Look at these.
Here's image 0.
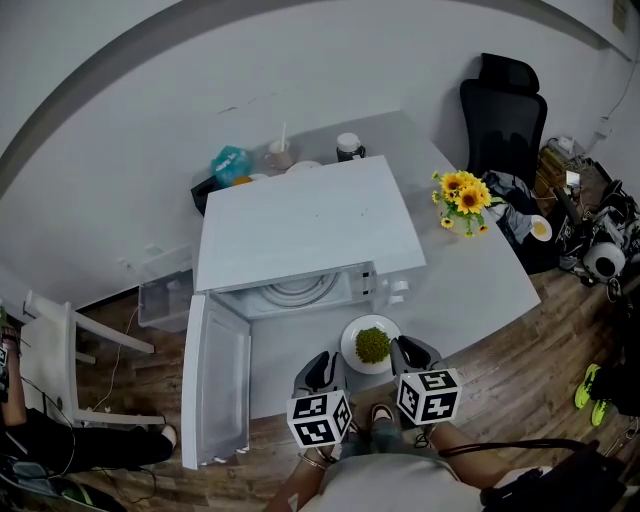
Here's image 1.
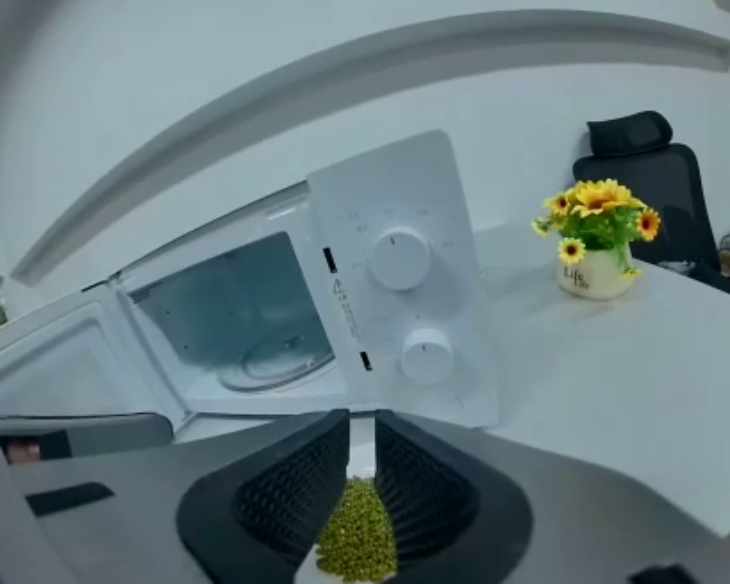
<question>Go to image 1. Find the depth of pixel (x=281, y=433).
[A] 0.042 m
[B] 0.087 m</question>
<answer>[B]</answer>
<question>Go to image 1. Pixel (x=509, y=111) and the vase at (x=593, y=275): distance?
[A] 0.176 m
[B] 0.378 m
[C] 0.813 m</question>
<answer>[C]</answer>
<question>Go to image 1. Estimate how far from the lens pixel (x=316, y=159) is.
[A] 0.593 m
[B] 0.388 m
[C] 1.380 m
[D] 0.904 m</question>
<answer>[D]</answer>
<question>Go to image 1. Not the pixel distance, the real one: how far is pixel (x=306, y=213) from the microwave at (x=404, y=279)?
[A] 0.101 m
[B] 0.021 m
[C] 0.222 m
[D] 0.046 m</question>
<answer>[A]</answer>
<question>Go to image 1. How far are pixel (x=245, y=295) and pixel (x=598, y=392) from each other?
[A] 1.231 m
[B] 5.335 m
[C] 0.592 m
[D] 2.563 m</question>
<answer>[C]</answer>
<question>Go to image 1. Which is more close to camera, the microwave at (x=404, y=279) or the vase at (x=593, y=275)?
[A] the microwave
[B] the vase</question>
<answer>[A]</answer>
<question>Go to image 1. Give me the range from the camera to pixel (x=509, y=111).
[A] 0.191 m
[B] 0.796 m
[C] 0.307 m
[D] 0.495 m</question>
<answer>[B]</answer>
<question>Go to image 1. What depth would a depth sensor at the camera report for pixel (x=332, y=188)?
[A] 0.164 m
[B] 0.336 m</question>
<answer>[A]</answer>
